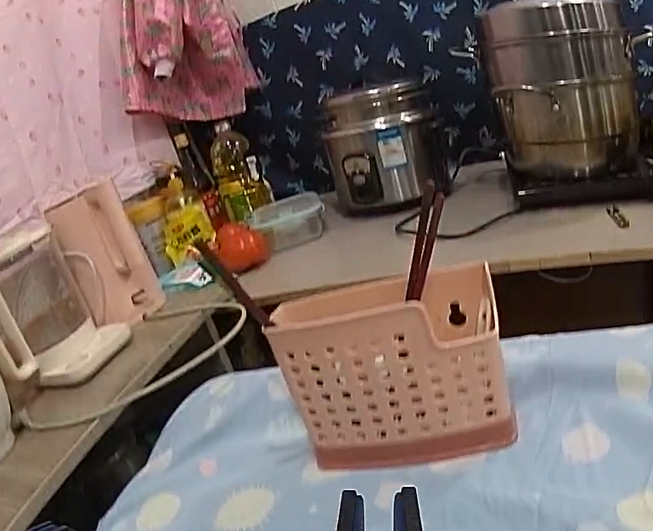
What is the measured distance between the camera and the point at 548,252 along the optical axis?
0.695m

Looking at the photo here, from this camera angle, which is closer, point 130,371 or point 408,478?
point 408,478

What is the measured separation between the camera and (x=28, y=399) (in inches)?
27.70

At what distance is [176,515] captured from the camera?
45.6 centimetres

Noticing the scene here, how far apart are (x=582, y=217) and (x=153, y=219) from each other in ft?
2.737

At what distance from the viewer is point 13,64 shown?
0.918m

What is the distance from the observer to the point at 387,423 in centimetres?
42.4

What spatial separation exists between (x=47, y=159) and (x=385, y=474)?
96.9 cm

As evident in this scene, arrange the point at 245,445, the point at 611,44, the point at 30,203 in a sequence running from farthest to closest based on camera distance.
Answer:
1. the point at 30,203
2. the point at 611,44
3. the point at 245,445

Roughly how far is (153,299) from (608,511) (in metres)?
0.759

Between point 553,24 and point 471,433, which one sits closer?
point 471,433

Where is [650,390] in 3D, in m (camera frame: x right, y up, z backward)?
(0.280, -0.098, -0.386)

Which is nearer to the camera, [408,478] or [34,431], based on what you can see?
[408,478]

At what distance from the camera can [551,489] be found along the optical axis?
33.8cm

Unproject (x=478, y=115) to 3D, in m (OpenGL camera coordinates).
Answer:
(0.357, 0.377, -1.220)

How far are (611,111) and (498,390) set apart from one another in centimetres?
62.9

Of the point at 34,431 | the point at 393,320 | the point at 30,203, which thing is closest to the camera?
the point at 393,320

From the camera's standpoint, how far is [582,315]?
801 mm

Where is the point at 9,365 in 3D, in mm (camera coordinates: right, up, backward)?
(-459, -117, -651)

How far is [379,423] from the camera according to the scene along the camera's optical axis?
0.427m

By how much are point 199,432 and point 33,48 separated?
3.137ft

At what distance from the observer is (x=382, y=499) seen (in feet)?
1.286

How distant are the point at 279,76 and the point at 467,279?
1048mm
